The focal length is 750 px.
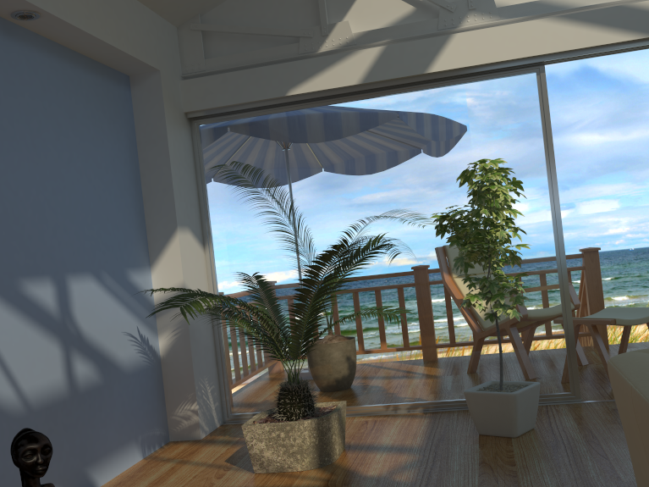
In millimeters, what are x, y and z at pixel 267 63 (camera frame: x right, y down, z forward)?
(-354, -1119, 4700)

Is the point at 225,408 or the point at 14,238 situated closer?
the point at 14,238

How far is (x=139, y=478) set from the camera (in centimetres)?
370

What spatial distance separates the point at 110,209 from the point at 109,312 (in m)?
0.57

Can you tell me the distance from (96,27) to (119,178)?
856mm

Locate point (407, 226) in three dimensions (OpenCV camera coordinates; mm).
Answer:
(504, -102, 4580)

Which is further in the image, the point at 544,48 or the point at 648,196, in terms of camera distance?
the point at 648,196

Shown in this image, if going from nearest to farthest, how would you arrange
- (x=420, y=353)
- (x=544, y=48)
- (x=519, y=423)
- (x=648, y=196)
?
(x=519, y=423) → (x=544, y=48) → (x=420, y=353) → (x=648, y=196)

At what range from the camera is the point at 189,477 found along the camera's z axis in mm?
3639

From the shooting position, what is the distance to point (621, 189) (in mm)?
10509

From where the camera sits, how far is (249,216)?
15.7 ft

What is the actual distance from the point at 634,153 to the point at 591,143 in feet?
1.91

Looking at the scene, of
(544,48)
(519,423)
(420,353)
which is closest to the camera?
(519,423)

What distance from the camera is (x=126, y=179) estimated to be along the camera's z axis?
4.29 m

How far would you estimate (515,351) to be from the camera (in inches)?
176

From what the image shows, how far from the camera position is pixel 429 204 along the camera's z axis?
456cm

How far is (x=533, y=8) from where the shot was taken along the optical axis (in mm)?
4353

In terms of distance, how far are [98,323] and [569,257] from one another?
4029mm

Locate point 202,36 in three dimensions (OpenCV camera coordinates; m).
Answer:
(-0.78, -1.32, 4.82)

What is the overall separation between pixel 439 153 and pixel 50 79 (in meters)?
2.23

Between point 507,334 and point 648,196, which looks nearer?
point 507,334

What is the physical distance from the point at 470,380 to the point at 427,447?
34.9 inches

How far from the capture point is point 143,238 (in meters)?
4.42
